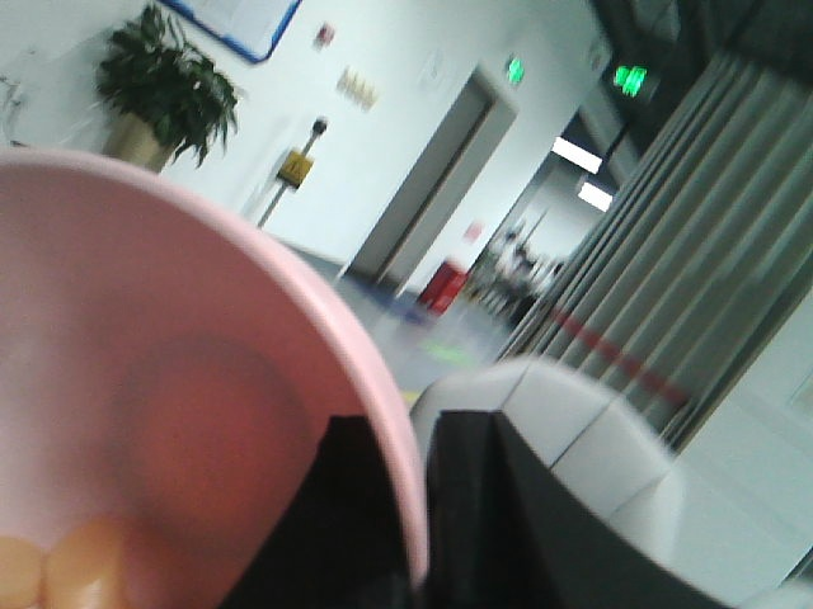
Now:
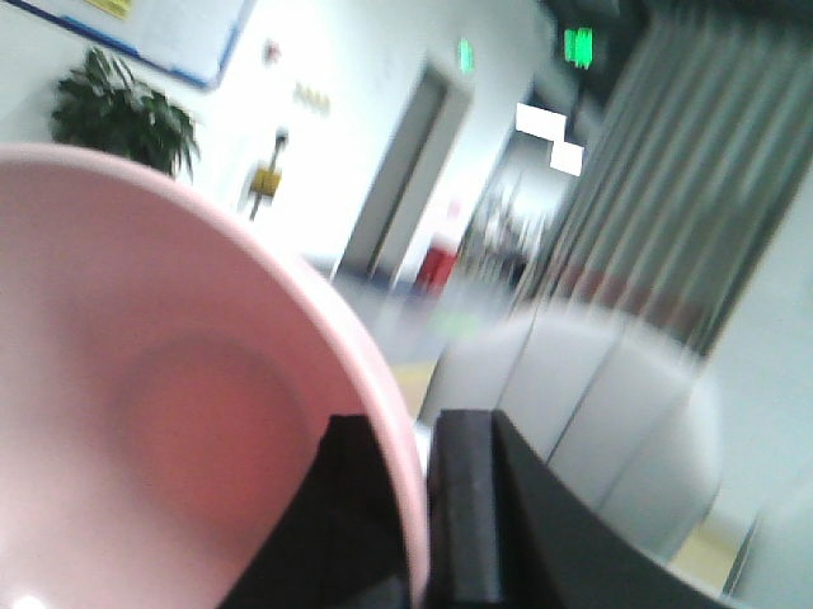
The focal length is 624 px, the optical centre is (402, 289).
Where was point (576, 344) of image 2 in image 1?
[563, 400]
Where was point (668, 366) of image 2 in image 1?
[650, 440]
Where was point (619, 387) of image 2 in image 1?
[597, 451]
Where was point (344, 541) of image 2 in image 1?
on the gripper
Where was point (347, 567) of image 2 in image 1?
on the gripper
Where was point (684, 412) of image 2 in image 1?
[656, 490]
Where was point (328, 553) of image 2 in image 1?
on the gripper
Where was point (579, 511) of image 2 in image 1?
on the gripper
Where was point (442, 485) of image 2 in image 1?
on the gripper
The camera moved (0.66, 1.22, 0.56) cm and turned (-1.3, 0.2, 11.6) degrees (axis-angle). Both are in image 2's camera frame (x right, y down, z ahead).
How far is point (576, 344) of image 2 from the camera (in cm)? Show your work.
Match in image 1: (563, 400)
Lens distortion: small
Corrected for the turn = (563, 400) rotated by (1.3, -0.2, -11.6) degrees = (578, 351)
Parallax in y = 351 - 344 = 7 px, too small to triangulate
Depth ≈ 113.6 cm
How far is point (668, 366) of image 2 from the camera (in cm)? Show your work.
Match in image 1: (650, 440)
Lens distortion: small
Corrected for the turn = (650, 440) rotated by (1.3, -0.2, -11.6) degrees = (670, 373)
Parallax in y = 373 - 366 = 7 px, too small to triangulate
Depth ≈ 107.3 cm
